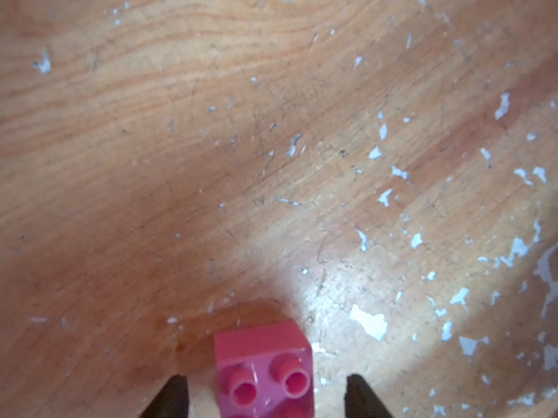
What planar move lines the claw up with the pink brick at (263, 356), no forward motion, in centimeters? left: 0.0, then up: 1.2
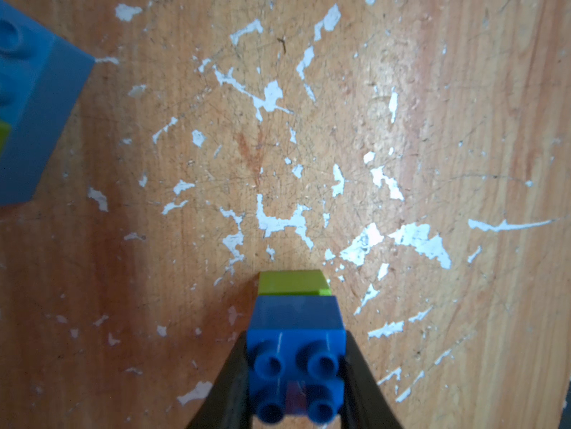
What planar move lines the claw up with the studded blue brick at (17, 70), no forward motion, in centimeters? left: 9.5, then up: 9.0
